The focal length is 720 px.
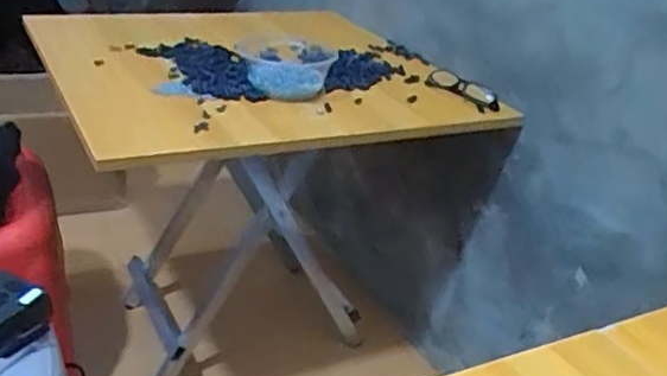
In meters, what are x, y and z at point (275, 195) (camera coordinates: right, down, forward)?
(-0.094, 0.012, 1.175)

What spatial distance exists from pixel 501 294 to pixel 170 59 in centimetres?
63.5

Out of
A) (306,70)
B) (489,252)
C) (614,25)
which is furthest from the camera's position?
(489,252)

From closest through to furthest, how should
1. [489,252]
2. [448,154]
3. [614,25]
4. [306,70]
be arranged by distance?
[614,25]
[306,70]
[489,252]
[448,154]

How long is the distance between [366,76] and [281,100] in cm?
17.0

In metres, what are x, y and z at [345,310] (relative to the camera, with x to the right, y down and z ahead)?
(0.023, 0.223, 1.307)

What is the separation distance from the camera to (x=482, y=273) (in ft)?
3.875

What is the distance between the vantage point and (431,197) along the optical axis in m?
1.358

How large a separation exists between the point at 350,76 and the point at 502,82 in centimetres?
22.6

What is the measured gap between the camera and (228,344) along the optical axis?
134.8 centimetres

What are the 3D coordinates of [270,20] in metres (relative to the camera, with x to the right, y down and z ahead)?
(-0.128, -0.336, 1.438)

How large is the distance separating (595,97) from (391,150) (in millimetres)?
491

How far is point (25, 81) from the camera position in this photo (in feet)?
5.498

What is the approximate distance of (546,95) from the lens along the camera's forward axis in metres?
0.990

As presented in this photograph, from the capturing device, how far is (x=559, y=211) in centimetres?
100.3

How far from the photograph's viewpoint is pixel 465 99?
1.074 m

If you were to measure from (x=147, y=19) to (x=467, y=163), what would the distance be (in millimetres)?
673

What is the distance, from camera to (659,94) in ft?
2.782

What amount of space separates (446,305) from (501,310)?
0.148 m

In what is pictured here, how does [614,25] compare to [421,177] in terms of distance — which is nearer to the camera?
[614,25]

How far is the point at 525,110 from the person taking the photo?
3.422ft

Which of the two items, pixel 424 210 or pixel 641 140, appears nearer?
pixel 641 140

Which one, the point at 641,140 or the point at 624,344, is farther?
the point at 641,140
